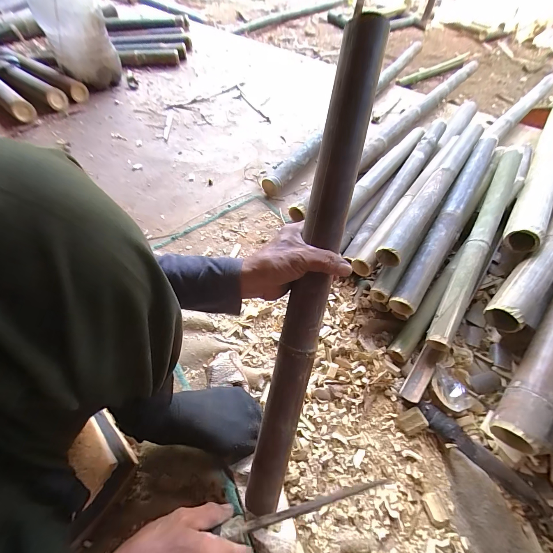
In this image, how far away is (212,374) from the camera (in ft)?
1.723

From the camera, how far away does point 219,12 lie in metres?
2.061

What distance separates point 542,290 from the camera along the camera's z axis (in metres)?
0.537

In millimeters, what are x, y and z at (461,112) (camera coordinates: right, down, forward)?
(696, -619, 1038)

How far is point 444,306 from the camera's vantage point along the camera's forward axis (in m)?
0.572

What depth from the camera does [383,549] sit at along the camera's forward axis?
431 millimetres

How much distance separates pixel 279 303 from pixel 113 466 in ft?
1.375

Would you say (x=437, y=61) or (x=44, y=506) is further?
(x=437, y=61)

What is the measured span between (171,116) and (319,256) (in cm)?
107.1

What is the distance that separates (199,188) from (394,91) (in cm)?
106.2

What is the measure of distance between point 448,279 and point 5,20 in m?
2.172

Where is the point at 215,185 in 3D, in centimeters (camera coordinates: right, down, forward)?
(-19.7, -29.7, 89.5)

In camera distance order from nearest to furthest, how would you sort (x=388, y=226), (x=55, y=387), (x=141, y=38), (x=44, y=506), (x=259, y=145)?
(x=55, y=387) < (x=44, y=506) < (x=388, y=226) < (x=259, y=145) < (x=141, y=38)

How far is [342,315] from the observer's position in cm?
64.9

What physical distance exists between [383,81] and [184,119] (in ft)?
3.064

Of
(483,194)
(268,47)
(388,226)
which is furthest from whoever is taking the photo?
(268,47)

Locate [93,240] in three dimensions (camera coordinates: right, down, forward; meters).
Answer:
(-0.097, -0.019, 0.145)

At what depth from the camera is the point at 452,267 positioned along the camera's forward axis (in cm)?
65.3

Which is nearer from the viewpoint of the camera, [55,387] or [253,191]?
[55,387]

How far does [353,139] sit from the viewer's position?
323mm

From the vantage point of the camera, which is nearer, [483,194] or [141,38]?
[483,194]

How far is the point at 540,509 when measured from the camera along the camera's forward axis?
1.451 feet
